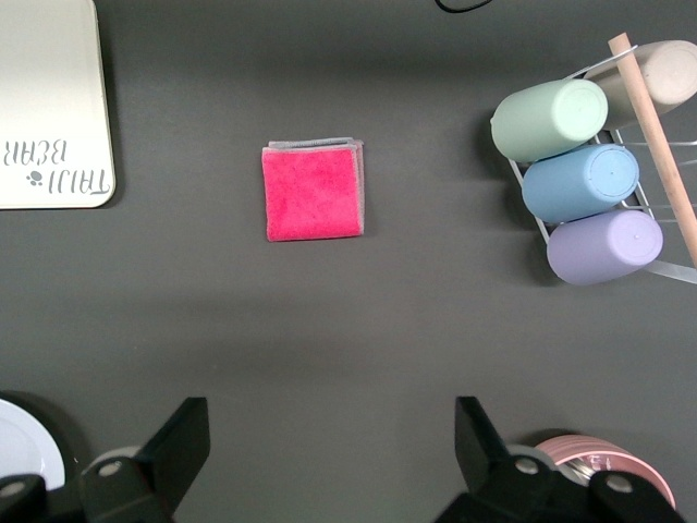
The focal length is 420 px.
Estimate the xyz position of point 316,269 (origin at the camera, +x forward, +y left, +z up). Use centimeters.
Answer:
(55.0, 4.6, -0.9)

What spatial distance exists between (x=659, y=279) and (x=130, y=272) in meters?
0.698

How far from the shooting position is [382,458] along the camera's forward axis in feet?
1.936

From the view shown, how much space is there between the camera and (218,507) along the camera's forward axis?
1.999 ft

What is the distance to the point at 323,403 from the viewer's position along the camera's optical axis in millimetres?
580

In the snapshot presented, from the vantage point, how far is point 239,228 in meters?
0.544

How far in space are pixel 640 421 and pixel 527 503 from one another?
2.053 ft

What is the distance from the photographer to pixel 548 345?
56.1cm

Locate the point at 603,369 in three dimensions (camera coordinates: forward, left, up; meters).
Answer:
(0.565, -0.341, -0.144)

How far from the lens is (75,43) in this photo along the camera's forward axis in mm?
512

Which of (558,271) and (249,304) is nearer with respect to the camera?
(558,271)

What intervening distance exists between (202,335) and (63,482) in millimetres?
288

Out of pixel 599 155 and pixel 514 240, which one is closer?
pixel 599 155

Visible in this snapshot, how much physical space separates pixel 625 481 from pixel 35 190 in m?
0.666

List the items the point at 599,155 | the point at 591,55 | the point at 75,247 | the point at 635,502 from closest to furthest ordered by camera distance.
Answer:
the point at 635,502, the point at 599,155, the point at 591,55, the point at 75,247

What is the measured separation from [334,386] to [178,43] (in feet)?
1.576

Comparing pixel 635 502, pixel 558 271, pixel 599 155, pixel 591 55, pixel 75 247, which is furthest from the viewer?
pixel 75 247

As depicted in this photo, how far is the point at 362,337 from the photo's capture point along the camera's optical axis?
0.563 metres

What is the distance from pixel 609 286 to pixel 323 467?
1.510ft

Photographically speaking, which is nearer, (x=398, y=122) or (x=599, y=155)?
(x=599, y=155)

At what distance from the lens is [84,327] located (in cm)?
57.2

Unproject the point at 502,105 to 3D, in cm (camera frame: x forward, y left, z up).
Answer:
(45.0, -16.2, 16.9)

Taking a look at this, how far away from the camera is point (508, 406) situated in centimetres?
57.5
